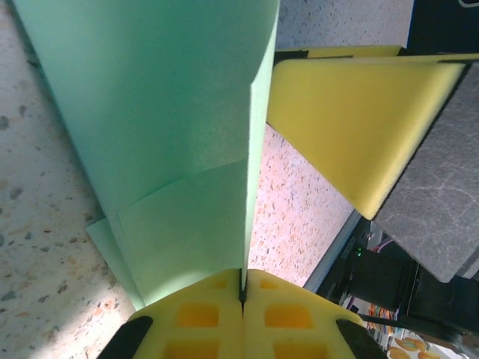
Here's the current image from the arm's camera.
fingertip-to-slim pale green paper plane lateral offset: 2.0 cm left.
Up or down in image to aim the jaws at the slim pale green paper plane: Up.
